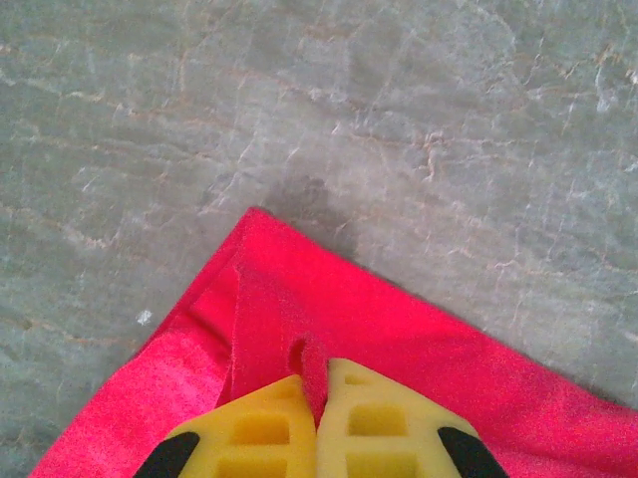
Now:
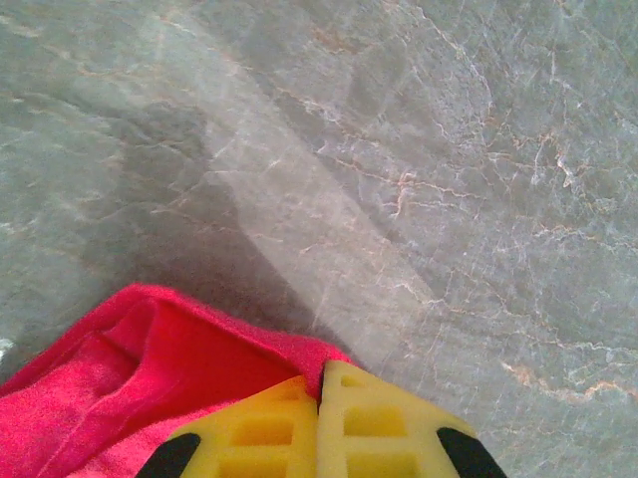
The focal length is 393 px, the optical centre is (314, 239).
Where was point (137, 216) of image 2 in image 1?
[188, 219]
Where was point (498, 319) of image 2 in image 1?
[602, 277]
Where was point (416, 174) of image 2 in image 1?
[442, 132]
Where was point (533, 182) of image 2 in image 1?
[602, 110]
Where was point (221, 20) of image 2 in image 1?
[225, 45]
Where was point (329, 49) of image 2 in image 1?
[322, 39]
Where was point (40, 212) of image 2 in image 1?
[119, 227]
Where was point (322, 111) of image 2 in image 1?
[328, 95]
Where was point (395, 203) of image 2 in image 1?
[426, 166]
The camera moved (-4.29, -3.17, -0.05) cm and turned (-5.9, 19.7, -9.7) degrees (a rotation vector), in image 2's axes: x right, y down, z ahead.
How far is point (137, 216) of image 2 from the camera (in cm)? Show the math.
Match in image 1: (188, 219)
Lens distortion: small
Without the rotation = (188, 219) rotated by (5.9, -19.7, 9.7) degrees = (21, 131)
Shift in x = 21 − 137 = -116 px
Pixels from centre = 21 − 314 = -293 px
Depth = (focal length × move right − pixels from centre × move ahead) / shift = (393 × (-4.29) − (-293) × (-0.05)) / (-116) = (-1685.97 − 14.65) / (-116) = -1700.62 / (-116) = 14.7 cm
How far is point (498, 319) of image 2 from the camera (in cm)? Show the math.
Match in image 1: (602, 277)
Lens distortion: small
Without the rotation = (602, 277) rotated by (5.9, -19.7, 9.7) degrees = (424, 263)
Shift in x = 424 − 498 = -74 px
Pixels from centre = 424 − 314 = 110 px
Depth = (focal length × move right − pixels from centre × move ahead) / shift = (393 × (-4.29) − 110 × (-0.05)) / (-74) = (-1685.97 − (-5.5)) / (-74) = -1680.47 / (-74) = 22.7 cm
